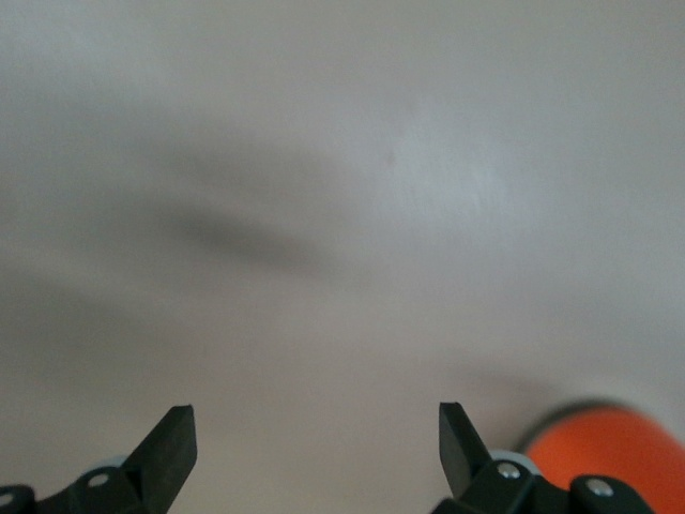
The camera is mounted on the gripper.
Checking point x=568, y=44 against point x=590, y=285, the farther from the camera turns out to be point x=590, y=285.
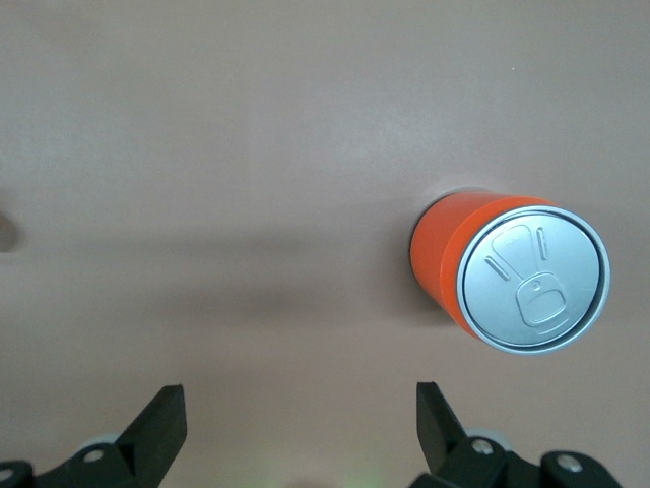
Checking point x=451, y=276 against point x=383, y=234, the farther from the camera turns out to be point x=383, y=234.
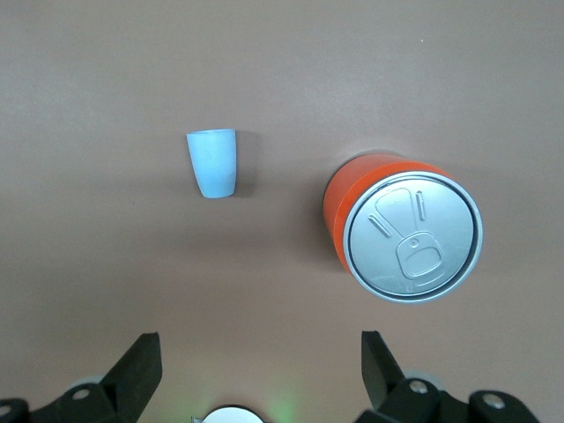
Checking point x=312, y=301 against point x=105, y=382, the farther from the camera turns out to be point x=312, y=301.
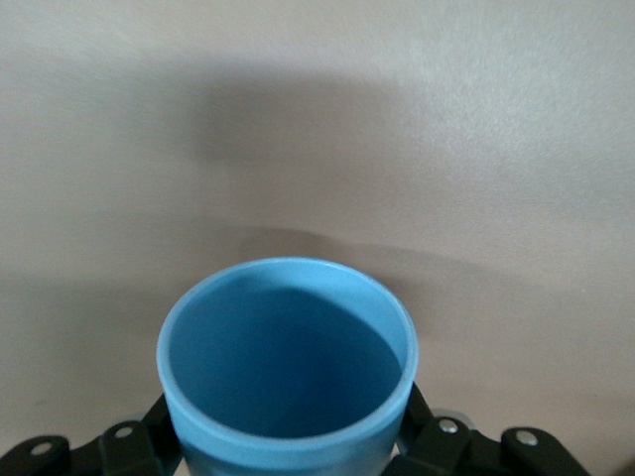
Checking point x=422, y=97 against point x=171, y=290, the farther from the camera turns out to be point x=171, y=290.
